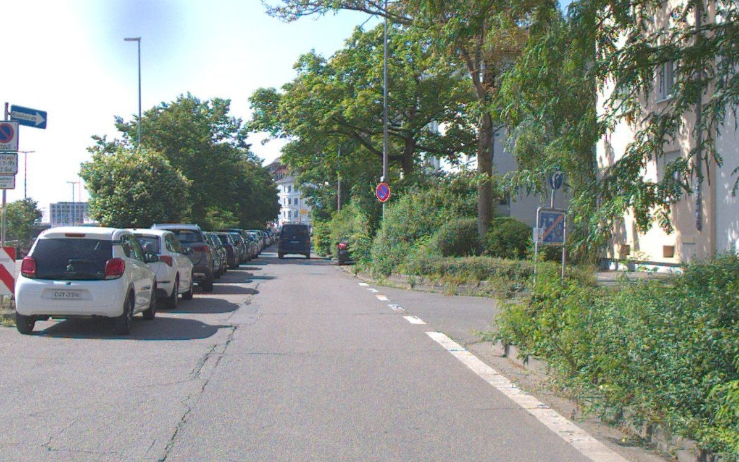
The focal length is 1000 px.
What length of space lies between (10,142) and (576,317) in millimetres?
10314

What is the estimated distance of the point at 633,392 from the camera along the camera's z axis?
25.2ft

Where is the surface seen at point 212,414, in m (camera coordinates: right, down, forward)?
(-1.31, 1.45, 8.26)

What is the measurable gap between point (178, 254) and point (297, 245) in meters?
37.4

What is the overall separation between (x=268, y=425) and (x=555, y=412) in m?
2.48

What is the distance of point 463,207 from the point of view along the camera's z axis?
103 feet

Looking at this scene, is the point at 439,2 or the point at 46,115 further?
the point at 46,115

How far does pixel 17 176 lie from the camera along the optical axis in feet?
53.3

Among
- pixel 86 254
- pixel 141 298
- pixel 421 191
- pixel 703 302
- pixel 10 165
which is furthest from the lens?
pixel 421 191

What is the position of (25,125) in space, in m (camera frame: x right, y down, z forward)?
(-5.75, -1.68, 16.41)

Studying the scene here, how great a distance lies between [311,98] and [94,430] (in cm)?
2885

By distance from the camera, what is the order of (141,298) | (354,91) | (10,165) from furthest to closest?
(354,91), (10,165), (141,298)

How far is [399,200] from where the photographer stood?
34.0 metres

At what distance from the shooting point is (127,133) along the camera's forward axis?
5195cm

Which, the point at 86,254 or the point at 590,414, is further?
the point at 86,254

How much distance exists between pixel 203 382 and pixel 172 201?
922 inches

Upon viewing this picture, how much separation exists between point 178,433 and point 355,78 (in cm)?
2916

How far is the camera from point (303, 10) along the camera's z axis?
1068 inches

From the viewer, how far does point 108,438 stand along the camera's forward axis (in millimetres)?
7249

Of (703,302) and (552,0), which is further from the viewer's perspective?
(552,0)

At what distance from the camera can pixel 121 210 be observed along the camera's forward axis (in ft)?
105

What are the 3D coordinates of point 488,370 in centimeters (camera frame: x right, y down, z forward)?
(130, 147, 1107)

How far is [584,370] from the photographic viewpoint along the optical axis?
927 centimetres
